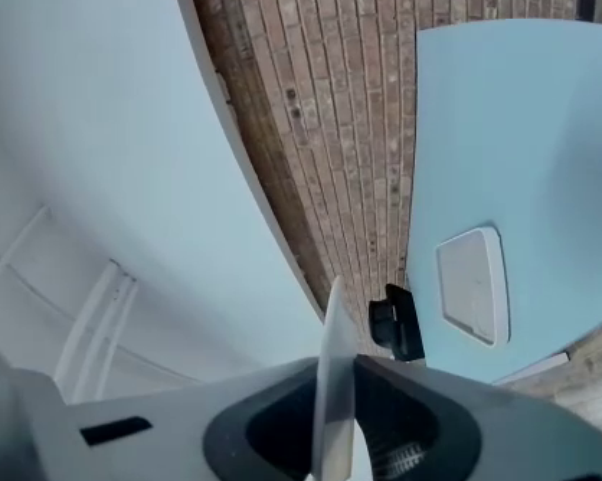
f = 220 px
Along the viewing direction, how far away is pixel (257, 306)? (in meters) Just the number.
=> 1.675
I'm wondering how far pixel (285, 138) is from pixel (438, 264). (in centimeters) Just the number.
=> 75.0
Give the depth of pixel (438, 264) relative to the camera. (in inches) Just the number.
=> 23.1
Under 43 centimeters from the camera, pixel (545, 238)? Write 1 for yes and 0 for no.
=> 1
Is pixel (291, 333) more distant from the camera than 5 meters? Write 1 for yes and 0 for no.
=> 0
